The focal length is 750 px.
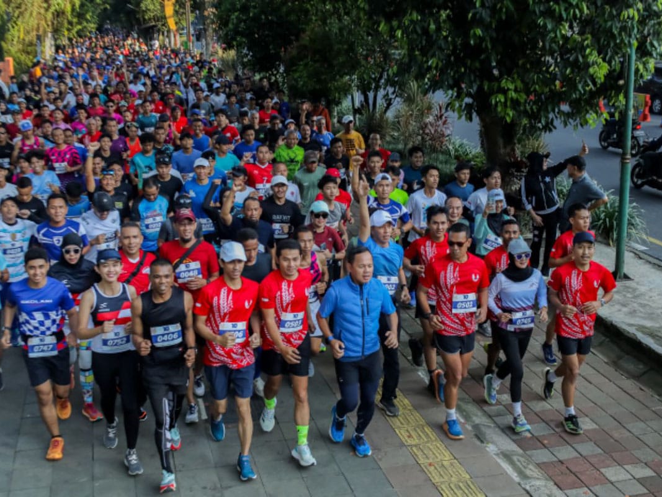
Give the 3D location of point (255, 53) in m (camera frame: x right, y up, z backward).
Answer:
(-2.06, 5.29, -20.44)

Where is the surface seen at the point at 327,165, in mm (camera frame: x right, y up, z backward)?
(-55, 1206, -10954)

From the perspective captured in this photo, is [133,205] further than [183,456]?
Yes

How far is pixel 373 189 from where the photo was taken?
9.21m

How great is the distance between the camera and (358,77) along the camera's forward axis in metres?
16.7

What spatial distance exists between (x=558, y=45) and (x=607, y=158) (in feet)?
34.1

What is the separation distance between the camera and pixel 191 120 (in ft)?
44.9

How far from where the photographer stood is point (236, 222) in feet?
26.6

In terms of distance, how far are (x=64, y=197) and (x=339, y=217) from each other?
3.09 metres

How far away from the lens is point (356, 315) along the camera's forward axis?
6.07 meters

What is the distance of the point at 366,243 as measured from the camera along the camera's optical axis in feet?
23.4

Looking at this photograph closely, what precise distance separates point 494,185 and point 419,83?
2.97 meters

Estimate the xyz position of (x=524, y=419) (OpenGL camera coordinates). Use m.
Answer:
(1.78, -1.57, -6.95)

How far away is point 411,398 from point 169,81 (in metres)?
20.5

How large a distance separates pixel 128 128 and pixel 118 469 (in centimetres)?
668

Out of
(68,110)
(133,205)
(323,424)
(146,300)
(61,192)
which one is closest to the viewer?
(146,300)

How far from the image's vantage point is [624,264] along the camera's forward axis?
10.7 m

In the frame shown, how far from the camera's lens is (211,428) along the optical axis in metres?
6.53

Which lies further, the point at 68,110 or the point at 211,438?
the point at 68,110

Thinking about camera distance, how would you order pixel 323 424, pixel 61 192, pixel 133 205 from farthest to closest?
pixel 61 192, pixel 133 205, pixel 323 424

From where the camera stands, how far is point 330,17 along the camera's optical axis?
16.6 meters

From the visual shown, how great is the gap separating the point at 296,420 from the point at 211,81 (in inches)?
863
